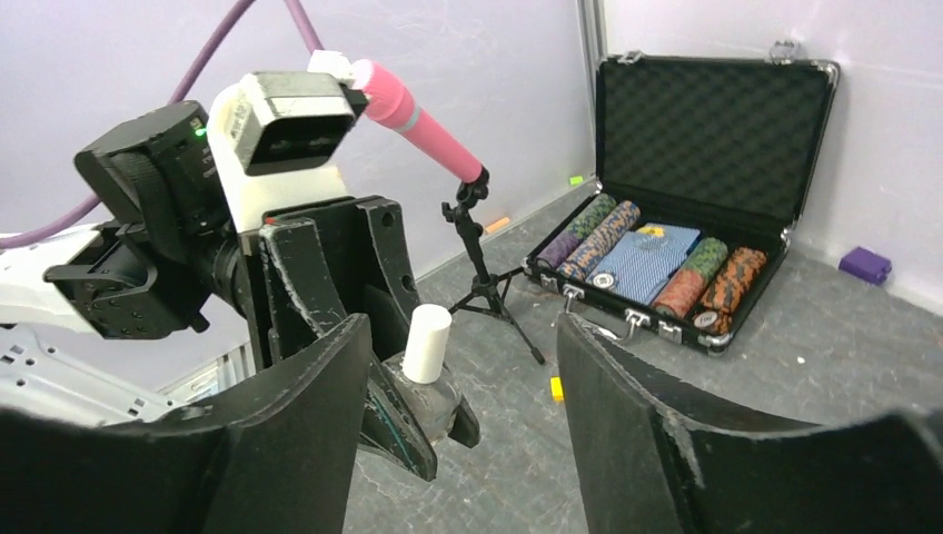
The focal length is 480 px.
In this wrist-camera image, is the pink microphone seen at (394, 111) farther from the camera than the small bottle seen at (427, 388) or closer to it?
farther

which direction should the gripper slide sideways so it gets farther from the pink microphone seen at (394, 111)?
right

On which side of the small bottle seen at (427, 388) does the gripper appear in the picture, right or left?
right

in the photo, does the pink microphone seen at (394, 111) have to go down or up to get to the small bottle seen at (427, 388)?
down

